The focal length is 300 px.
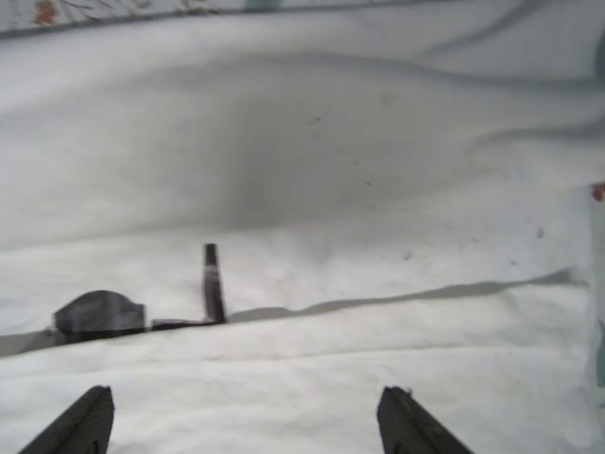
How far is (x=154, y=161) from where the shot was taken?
6.12 inches

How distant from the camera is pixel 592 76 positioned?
19.7 centimetres

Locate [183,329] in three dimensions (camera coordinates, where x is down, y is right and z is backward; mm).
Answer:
(54, -67, -160)

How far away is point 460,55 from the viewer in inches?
7.27

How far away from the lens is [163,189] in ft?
0.514

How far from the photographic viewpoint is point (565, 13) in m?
0.194

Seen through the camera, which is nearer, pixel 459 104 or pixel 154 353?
pixel 154 353

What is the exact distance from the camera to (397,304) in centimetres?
18.1

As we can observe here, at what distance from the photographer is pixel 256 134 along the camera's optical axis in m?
0.166

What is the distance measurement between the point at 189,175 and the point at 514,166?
17.9 centimetres

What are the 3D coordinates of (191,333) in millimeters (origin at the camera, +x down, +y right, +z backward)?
(56, -63, -160)

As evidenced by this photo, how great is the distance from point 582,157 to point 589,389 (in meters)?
0.120

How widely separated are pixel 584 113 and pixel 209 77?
0.673 ft

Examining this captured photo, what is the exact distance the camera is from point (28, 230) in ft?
0.470

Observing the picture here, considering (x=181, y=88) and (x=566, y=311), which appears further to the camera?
(x=566, y=311)

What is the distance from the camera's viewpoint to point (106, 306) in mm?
151

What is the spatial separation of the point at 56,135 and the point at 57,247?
58mm

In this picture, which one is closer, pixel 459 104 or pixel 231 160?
pixel 231 160

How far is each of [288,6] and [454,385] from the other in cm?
21.7

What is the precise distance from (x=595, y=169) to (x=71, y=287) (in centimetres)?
29.5

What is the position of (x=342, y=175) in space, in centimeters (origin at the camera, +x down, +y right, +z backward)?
(-2.6, 2.0, -17.4)
